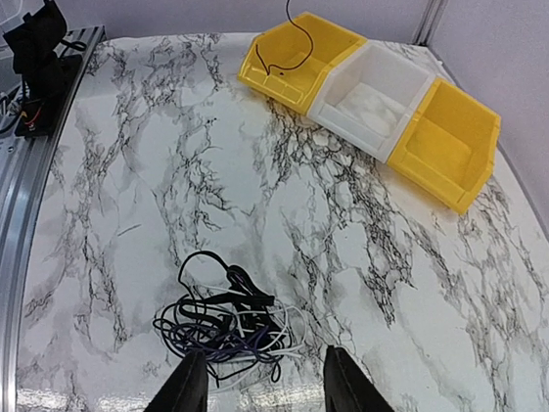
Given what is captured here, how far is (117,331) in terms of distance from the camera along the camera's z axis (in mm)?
283

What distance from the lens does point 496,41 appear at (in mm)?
486

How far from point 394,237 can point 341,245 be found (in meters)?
0.070

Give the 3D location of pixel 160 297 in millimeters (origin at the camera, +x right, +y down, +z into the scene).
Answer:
(-110, 90, 308)

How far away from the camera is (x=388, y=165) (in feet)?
1.330

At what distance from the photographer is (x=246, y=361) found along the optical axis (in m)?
0.287

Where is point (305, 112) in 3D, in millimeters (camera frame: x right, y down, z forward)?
(42, -123, 432)

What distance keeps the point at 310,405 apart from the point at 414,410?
10.7 centimetres

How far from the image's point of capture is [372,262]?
0.357 m

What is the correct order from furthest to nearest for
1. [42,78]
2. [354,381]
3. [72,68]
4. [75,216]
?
[72,68], [42,78], [75,216], [354,381]

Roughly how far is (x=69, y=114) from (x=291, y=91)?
12.90 inches

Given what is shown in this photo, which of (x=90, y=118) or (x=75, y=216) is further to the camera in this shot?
(x=90, y=118)

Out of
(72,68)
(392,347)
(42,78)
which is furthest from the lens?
(72,68)

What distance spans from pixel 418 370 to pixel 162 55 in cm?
59.1

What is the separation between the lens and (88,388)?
0.248m

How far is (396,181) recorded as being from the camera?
425mm

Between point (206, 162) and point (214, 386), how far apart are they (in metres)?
0.253

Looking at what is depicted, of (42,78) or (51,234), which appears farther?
(42,78)

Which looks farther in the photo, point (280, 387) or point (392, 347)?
point (392, 347)

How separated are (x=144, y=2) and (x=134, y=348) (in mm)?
622

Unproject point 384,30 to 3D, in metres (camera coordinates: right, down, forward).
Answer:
(0.260, -0.408, 0.690)

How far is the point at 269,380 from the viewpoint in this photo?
0.280m

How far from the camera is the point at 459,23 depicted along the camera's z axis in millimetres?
577
